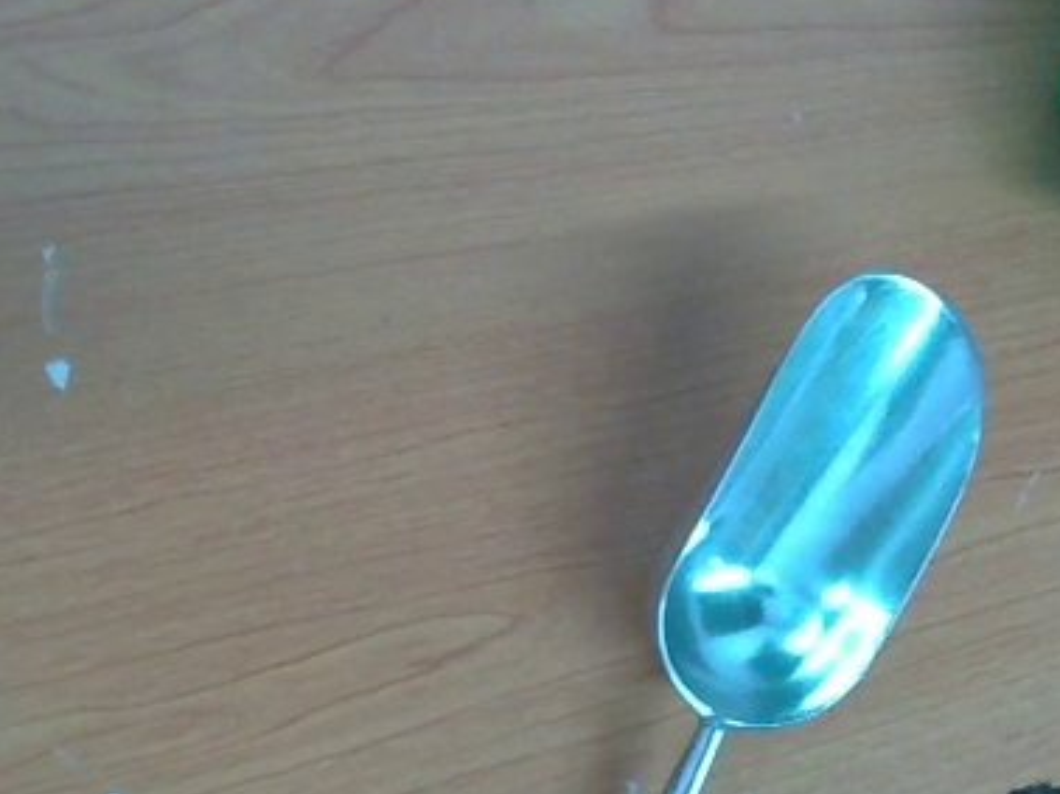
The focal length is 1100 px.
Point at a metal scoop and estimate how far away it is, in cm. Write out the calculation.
Pixel: (837, 498)
Edges: (669, 577), (859, 679)
Size in the image = sqrt((859 - 669)**2 + (679 - 577)**2) = 216 px
True size ~ 5.6 cm
Distance = focal length * true size / size in the image = 1100 * 5.6 / 216 = 28.5 cm
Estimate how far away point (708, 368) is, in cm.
31.7
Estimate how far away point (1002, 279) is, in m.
0.35
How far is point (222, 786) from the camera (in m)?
0.26
